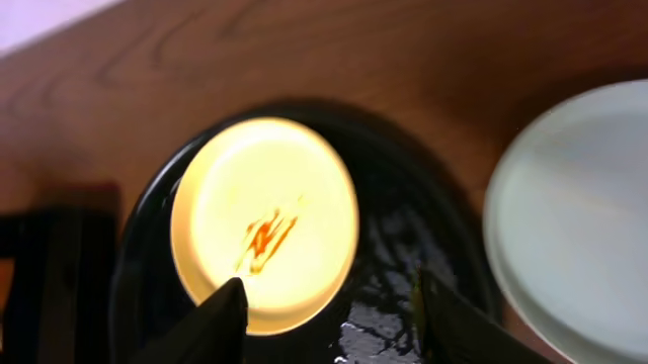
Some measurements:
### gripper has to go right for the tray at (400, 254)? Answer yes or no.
yes

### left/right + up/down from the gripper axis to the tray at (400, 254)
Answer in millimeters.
62 right, 90 down

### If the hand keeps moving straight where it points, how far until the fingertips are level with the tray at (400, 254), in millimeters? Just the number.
142

